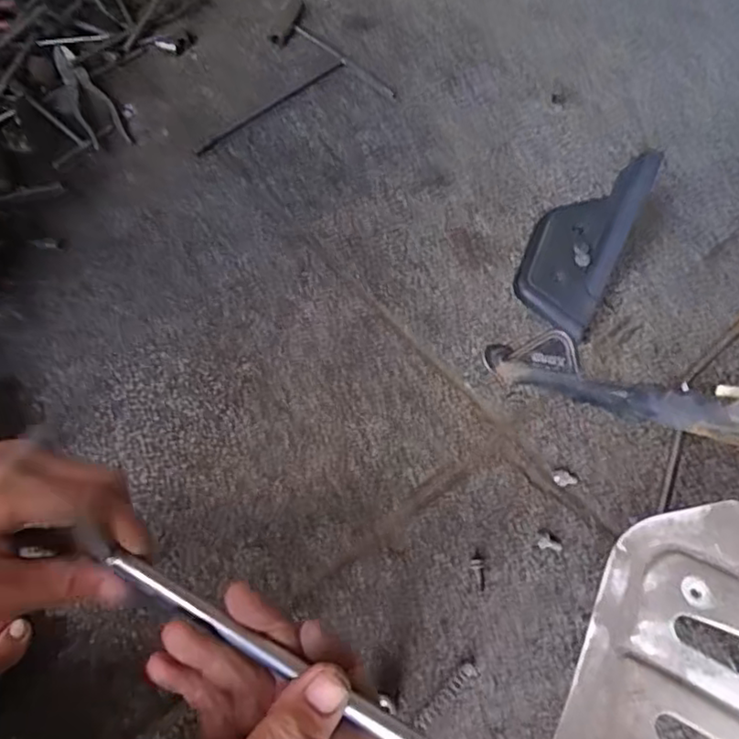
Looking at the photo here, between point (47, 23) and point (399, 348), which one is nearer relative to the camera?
point (399, 348)

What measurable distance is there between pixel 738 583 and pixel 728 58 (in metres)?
0.932

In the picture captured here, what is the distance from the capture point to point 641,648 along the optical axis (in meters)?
0.265

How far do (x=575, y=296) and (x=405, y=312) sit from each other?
0.612ft

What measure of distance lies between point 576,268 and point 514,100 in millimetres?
319

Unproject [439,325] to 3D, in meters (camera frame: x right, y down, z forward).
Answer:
(0.077, -0.049, 0.709)

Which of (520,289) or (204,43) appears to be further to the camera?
(204,43)

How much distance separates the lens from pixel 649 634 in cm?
26.7

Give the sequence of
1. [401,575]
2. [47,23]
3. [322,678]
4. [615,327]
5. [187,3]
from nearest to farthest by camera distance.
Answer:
1. [322,678]
2. [401,575]
3. [615,327]
4. [47,23]
5. [187,3]

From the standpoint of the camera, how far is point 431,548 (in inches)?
23.17

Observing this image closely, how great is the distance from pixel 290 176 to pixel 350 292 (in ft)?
0.672

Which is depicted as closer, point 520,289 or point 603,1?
point 520,289

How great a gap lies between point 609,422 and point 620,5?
745mm

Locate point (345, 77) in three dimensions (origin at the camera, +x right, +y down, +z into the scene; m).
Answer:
(-0.034, -0.407, 0.902)

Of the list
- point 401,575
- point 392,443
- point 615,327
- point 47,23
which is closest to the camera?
point 401,575

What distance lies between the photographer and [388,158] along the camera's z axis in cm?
85.6

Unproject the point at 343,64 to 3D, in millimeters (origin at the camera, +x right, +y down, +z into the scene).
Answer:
(-38, -434, 921)

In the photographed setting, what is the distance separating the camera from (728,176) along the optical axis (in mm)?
830

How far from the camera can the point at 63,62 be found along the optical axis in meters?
0.915

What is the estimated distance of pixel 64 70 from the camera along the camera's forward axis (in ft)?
3.000

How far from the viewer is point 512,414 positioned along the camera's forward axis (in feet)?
2.139

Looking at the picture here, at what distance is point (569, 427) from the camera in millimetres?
648

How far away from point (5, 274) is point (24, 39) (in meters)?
0.426
